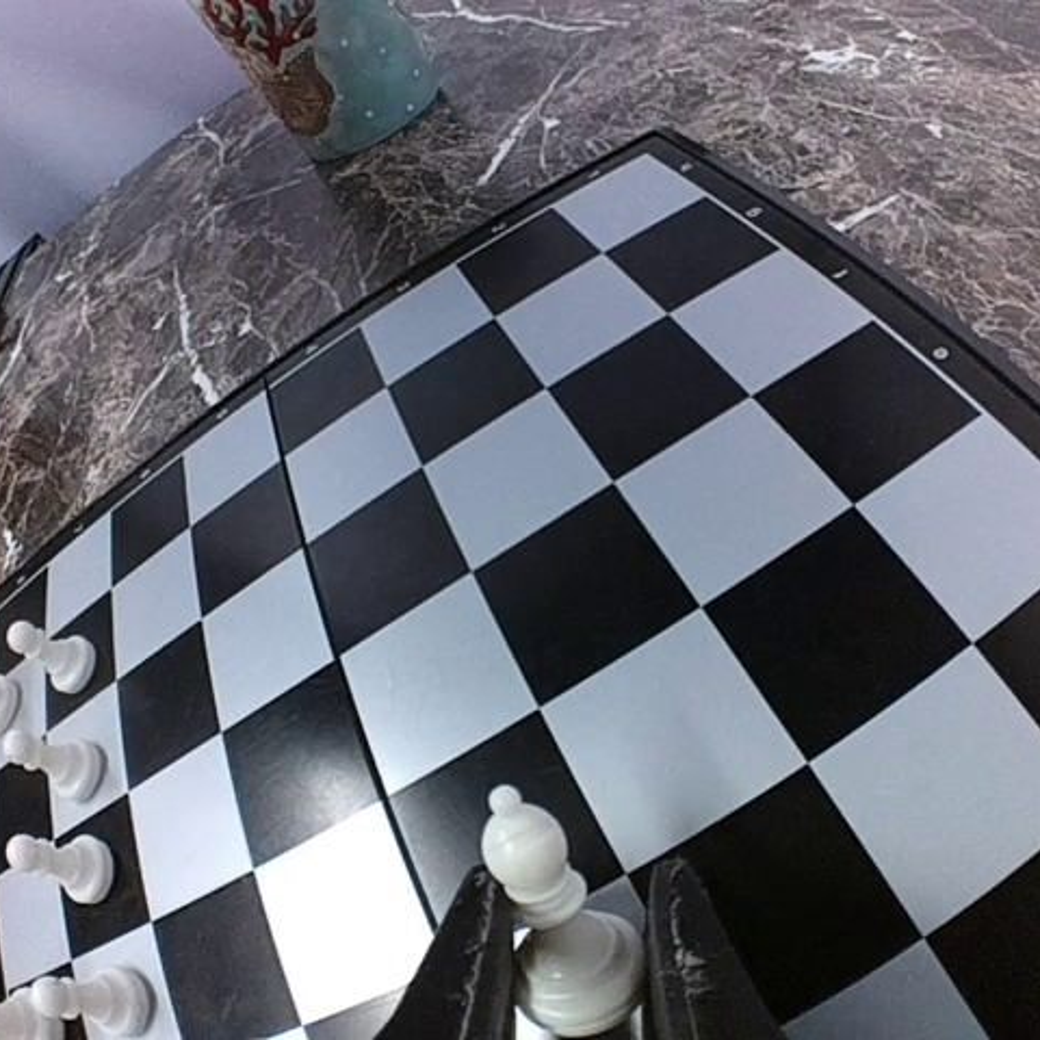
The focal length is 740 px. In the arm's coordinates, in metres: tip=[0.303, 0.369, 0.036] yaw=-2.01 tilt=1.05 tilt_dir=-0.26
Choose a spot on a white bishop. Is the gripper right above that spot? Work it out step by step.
White bishop: at (549, 911)
Going straight down, the gripper lands at: (578, 898)
Offset right in the image ≈ 0.000 m
Offset up in the image ≈ -0.002 m
Image right, in the arm's axes = (cos(yaw), sin(yaw)) = (cos(-2.01), sin(-2.01)) = (-0.425, -0.905)
Image up, in the arm's axes = (-sin(yaw), cos(yaw)) = (0.905, -0.425)
Move = offset right × image right + offset up × image up = 0.000 × (-0.425, -0.905) + (-0.002) × (0.905, -0.425) = (-0.002, 0.001) m
Goal = tip + move = (0.303, 0.369) + (-0.002, 0.001) = (0.301, 0.370) m
Length of the move = √((-0.002)² + 0.001²) = 0.002 m
Lined up (within 0.02 m)? 0.002 < 0.02, so yes
